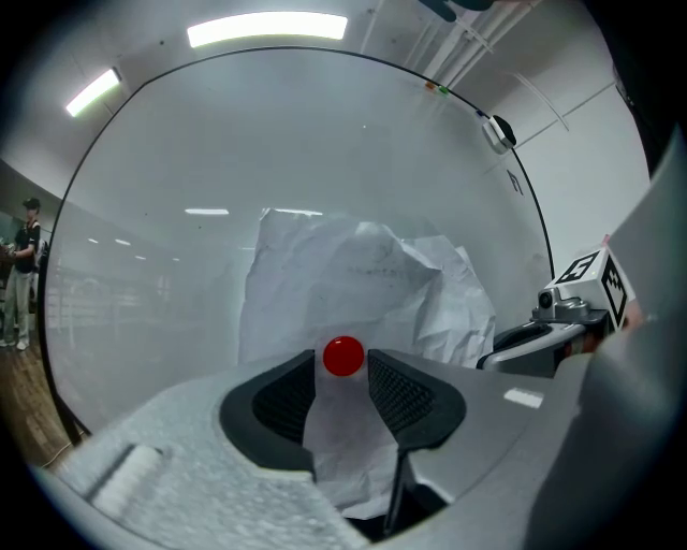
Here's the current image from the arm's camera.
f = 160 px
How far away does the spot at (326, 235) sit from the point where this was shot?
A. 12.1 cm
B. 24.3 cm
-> A. 12.1 cm
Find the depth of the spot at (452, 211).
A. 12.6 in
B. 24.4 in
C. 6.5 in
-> C. 6.5 in
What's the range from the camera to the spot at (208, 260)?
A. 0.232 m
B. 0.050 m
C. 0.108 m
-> C. 0.108 m
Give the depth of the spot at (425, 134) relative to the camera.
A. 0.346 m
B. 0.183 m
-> B. 0.183 m
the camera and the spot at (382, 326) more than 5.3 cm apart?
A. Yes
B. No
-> A. Yes
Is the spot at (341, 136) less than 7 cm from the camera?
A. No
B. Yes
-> A. No
